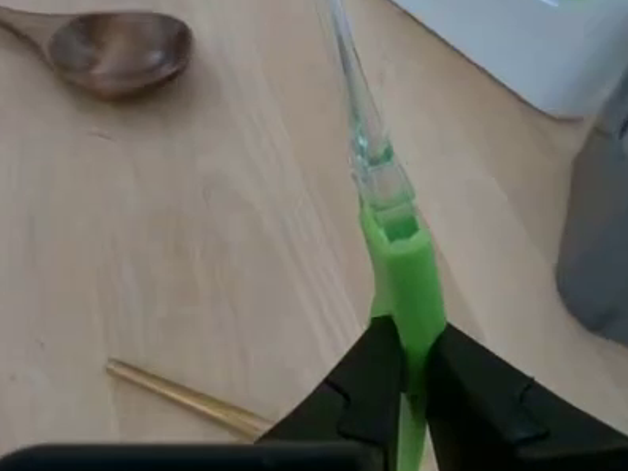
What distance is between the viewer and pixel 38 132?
242 millimetres

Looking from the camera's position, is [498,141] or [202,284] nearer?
[202,284]

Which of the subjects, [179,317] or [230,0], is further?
[230,0]

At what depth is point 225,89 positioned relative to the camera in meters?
0.27

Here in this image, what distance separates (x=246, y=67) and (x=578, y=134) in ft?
0.62

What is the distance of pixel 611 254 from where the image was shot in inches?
7.05

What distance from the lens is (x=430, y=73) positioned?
295mm

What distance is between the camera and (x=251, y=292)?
0.21m

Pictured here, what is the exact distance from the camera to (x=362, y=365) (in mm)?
79

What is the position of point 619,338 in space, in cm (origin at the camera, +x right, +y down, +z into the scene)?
(12.9, 4.4, 20.5)

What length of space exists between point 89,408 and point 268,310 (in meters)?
0.07

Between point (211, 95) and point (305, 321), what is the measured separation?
0.13 metres

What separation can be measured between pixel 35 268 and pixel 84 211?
30mm

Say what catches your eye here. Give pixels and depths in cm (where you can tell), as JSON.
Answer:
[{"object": "clear handle", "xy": [348, 57]}, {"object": "green spatula", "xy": [400, 271], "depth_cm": 9.2}]

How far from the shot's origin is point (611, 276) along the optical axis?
182mm

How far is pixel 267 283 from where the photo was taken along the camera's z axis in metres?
0.21

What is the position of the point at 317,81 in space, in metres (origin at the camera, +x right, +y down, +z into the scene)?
(0.003, -0.083, 0.280)
